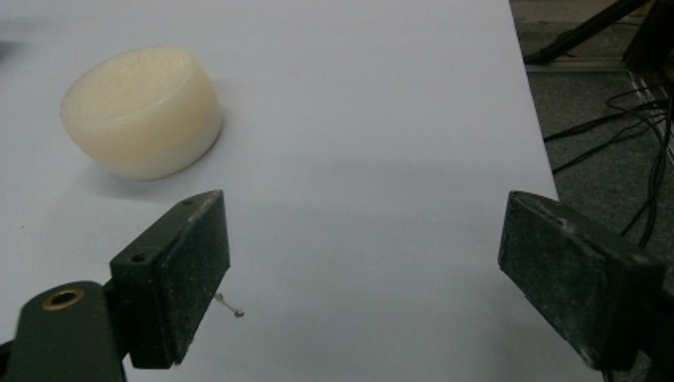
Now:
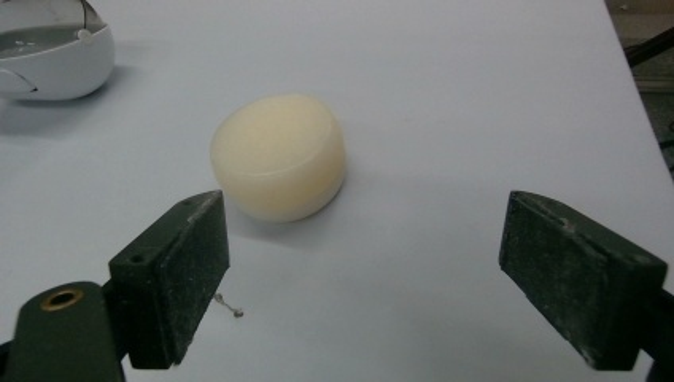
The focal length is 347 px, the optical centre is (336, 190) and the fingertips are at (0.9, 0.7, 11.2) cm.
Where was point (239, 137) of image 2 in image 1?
[92, 90]
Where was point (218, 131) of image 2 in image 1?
[73, 86]
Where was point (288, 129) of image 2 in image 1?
[144, 79]
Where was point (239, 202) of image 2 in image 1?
[97, 158]
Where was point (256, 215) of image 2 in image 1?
[117, 171]
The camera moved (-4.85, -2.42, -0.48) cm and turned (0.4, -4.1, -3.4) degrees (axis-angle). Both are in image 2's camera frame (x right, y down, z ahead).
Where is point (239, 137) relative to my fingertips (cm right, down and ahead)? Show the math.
Same point in image 1: (92, 90)
Lens distortion: small
Corrected for the turn = (92, 90) rotated by (-0.4, 4.1, 3.4) degrees = (134, 84)
Shift in x = 134 - 239 = -105 px
Pixels from centre = 134 - 336 = -202 px
Depth = (focal length · move right - pixels from centre · move ahead) / shift = (347 · (-4.85) - (-202) · (-0.48)) / (-105) = (-1682.95 - 96.96) / (-105) = -1779.91 / (-105) = 17.0 cm
Right of the camera = (x - centre x) · depth / focal length = (239 - 336) · 17.0 / 347 = -4.8 cm
Down from the camera = (y - centre y) · depth / focal length = (137 - 190) · 17.0 / 347 = -2.6 cm
From the fingertips = (right, down, depth) - fingertips = (-4.8, -2.6, 17.0) - (0.9, 0.7, 11.2) = (-5.7, -3.3, 5.8) cm
Between the fingers? no
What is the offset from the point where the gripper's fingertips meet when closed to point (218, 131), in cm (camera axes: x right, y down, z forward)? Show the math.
Same point in image 1: (73, 86)
Lens distortion: small
Corrected for the turn = (73, 86) rotated by (-0.4, 4.1, 3.4) degrees = (117, 80)
Shift in x = 117 - 218 = -101 px
Pixels from centre = 117 - 336 = -219 px
Depth = (focal length · move right - pixels from centre · move ahead) / shift = (347 · (-4.85) - (-219) · (-0.48)) / (-101) = (-1682.95 - 105.12) / (-101) = -1788.07 / (-101) = 17.7 cm
Right of the camera = (x - centre x) · depth / focal length = (218 - 336) · 17.7 / 347 = -6.0 cm
Down from the camera = (y - centre y) · depth / focal length = (131 - 190) · 17.7 / 347 = -3.0 cm
From the fingertips = (right, down, depth) - fingertips = (-6.0, -3.0, 17.7) - (0.9, 0.7, 11.2) = (-6.9, -3.7, 6.5) cm
Between the fingers? no
